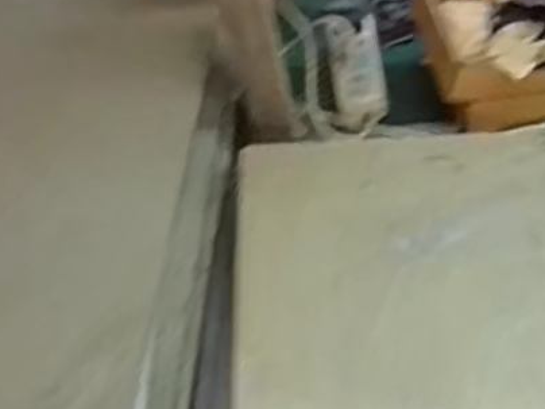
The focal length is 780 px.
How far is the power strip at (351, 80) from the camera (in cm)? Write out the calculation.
Edges: (346, 17), (362, 133)
Physical span ≈ 13.9 cm
Apparent span = √((362 - 346)² + (133 - 17)²) = 117 px
Distance = focal length · physical span / apparent span = 780 · 13.9 / 117 = 92.7 cm
